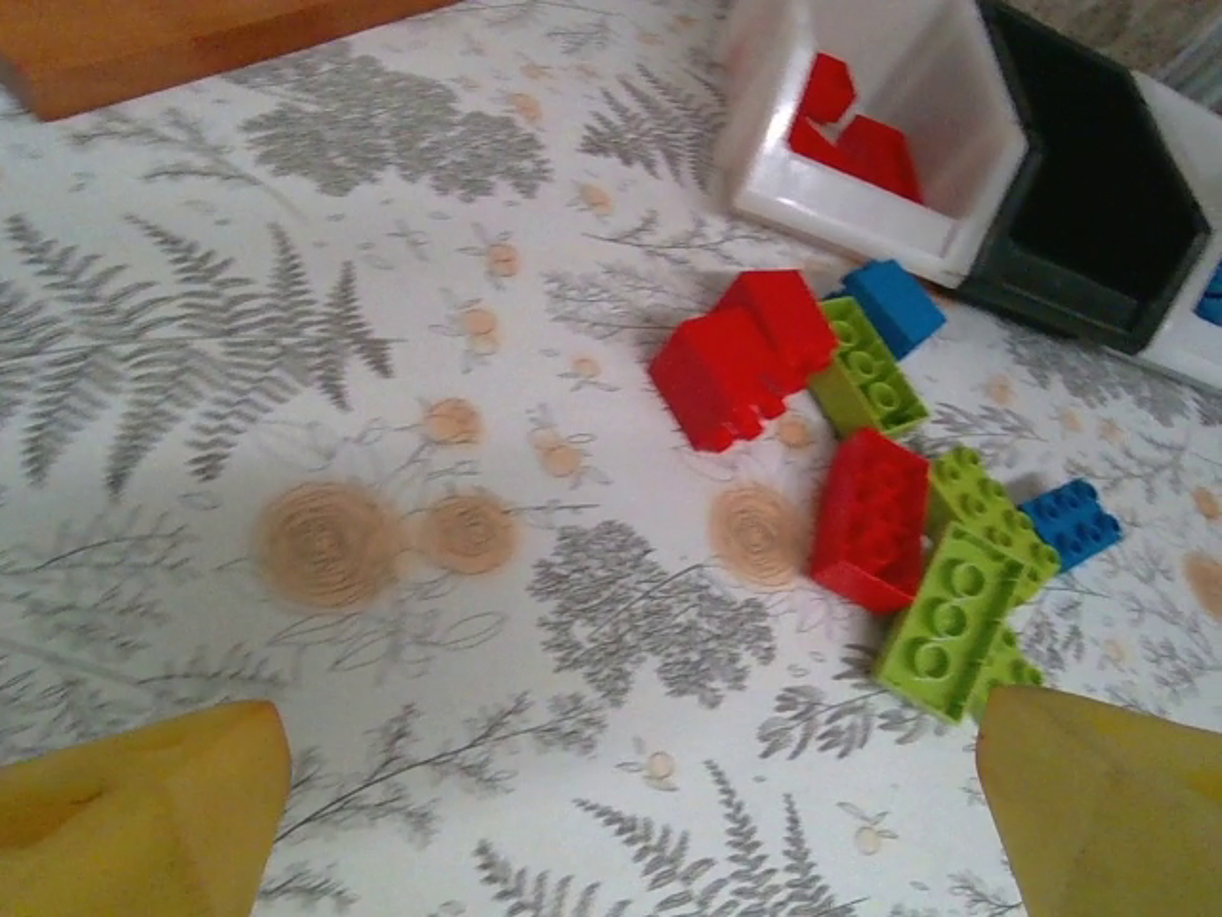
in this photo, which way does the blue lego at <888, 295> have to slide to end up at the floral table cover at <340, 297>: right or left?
left
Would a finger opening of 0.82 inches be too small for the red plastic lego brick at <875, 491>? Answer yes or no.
yes
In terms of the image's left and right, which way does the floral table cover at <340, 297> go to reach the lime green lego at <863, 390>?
right
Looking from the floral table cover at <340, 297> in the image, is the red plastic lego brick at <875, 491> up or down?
down
